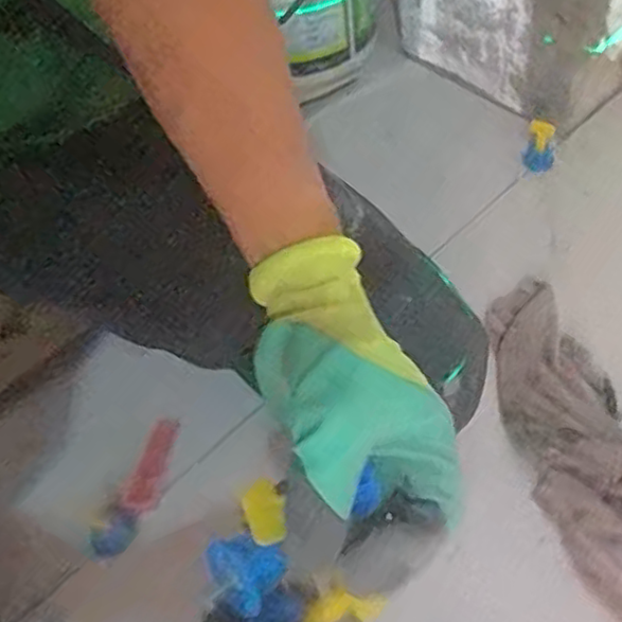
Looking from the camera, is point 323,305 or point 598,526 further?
point 598,526

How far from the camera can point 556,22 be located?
0.623 meters

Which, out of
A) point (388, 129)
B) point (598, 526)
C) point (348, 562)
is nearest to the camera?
point (348, 562)

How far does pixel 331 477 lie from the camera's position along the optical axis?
297 mm

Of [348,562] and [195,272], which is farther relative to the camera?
[195,272]

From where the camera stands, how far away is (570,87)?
2.208 ft

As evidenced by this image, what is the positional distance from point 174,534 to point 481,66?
22.40 inches

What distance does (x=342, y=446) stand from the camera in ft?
0.987

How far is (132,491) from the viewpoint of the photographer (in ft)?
1.816

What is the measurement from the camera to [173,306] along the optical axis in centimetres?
46.6

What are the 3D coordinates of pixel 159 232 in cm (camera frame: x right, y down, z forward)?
(-8.9, -5.0, 44.6)

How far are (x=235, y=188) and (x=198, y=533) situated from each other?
1.211 ft

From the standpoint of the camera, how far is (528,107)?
728mm

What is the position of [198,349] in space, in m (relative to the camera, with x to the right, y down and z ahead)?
(-0.070, 0.023, 0.481)

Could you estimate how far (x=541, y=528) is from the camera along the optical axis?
483mm

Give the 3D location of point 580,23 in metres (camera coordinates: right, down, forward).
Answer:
(0.260, -0.281, 0.606)

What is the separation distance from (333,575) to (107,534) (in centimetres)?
26.8

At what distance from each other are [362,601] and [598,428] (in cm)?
27.0

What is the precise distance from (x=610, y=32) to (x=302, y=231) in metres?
0.487

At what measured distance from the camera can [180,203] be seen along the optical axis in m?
0.441

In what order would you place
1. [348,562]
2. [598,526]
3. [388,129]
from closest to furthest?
[348,562] → [598,526] → [388,129]

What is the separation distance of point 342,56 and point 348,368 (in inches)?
23.93
